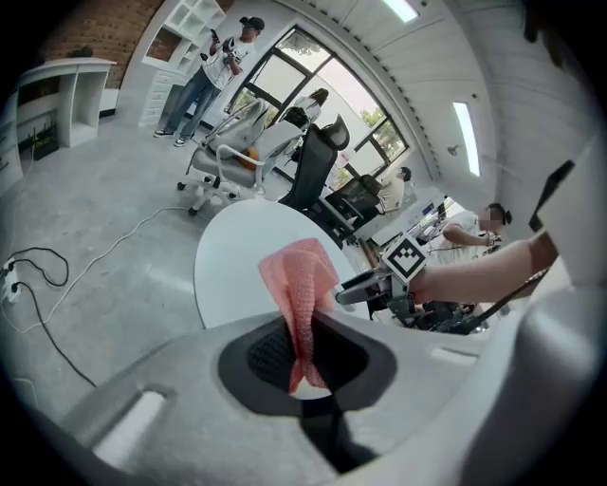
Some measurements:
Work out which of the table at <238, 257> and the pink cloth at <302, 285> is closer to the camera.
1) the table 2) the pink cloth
2

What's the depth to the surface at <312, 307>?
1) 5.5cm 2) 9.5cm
2

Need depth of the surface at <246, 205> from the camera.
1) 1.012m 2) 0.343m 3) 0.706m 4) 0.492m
2

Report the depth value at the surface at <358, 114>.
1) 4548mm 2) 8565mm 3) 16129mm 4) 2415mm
4

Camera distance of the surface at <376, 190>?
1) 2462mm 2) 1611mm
2

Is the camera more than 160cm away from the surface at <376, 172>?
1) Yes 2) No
1

